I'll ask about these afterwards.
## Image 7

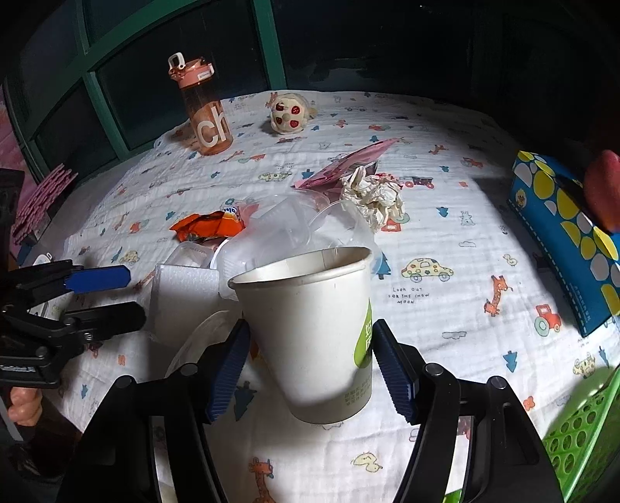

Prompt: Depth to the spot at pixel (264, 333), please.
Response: Approx. 9.5 centimetres

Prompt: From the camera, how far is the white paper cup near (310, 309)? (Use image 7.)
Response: Approx. 8.7 centimetres

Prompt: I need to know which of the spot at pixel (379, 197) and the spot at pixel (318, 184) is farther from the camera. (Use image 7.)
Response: The spot at pixel (318, 184)

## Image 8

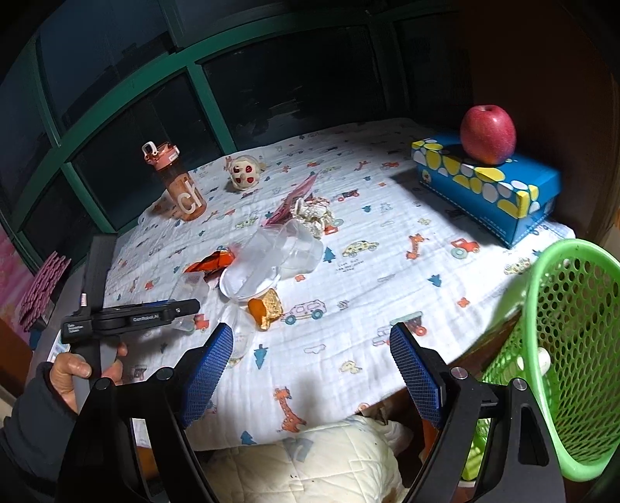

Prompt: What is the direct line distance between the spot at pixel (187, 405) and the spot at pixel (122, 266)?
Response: Approx. 67.8 centimetres

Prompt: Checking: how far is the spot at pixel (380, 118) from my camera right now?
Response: Approx. 71.6 centimetres

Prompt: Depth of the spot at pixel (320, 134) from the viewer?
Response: Approx. 70.5 centimetres

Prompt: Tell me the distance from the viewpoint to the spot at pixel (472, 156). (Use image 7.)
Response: Approx. 32.3 centimetres

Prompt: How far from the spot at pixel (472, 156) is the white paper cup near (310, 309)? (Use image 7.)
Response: Approx. 43.1 centimetres

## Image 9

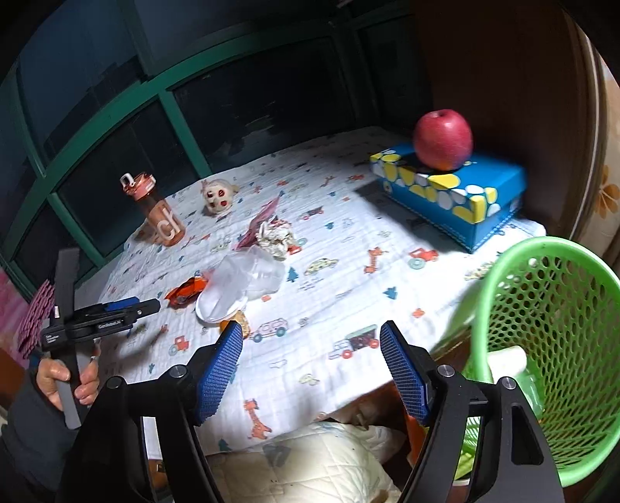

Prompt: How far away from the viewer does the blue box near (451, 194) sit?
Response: Approx. 23.7 centimetres

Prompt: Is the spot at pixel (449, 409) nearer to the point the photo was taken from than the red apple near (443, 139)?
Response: Yes

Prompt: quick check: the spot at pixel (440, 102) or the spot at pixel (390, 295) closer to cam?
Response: The spot at pixel (390, 295)

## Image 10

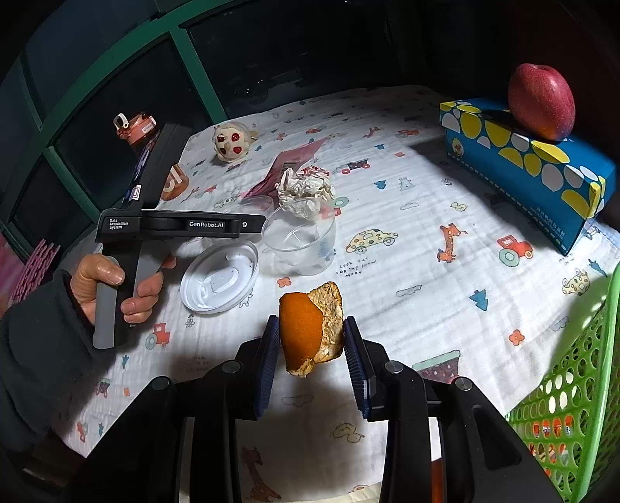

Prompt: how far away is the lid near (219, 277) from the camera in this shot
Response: Approx. 24.8 centimetres

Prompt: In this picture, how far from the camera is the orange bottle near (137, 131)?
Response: Approx. 32.3 centimetres

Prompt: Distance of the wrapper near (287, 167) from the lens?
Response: Approx. 25.0 centimetres

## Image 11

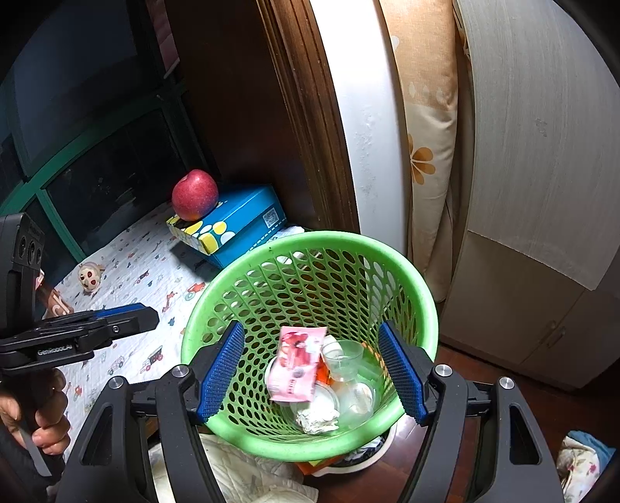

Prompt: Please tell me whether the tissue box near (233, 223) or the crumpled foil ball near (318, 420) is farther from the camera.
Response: The tissue box

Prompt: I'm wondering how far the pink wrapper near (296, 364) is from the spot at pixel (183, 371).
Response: Approx. 28.1 centimetres

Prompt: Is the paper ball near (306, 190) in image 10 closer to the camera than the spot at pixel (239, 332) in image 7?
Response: No

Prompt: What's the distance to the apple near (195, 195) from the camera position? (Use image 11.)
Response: Approx. 34.7 centimetres

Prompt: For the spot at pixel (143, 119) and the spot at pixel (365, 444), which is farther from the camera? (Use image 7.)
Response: The spot at pixel (143, 119)

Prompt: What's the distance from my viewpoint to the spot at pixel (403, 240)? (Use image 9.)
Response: Approx. 32.6 centimetres

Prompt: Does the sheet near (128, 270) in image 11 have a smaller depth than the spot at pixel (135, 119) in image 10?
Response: No

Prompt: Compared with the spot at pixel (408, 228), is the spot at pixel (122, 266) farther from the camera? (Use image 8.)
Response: Yes

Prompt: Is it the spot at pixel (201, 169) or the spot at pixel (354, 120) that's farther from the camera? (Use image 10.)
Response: The spot at pixel (201, 169)

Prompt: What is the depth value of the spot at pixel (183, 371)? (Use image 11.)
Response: Approx. 7.1 centimetres

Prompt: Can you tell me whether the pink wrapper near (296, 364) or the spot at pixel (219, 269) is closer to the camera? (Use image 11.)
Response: The pink wrapper near (296, 364)

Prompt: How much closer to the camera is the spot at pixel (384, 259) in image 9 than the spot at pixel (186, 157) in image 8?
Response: 35.8 centimetres

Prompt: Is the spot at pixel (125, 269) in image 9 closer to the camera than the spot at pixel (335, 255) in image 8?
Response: No

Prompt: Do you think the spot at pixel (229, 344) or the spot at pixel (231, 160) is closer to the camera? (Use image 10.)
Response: The spot at pixel (229, 344)

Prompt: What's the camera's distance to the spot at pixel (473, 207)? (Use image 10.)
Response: Approx. 20.7 centimetres

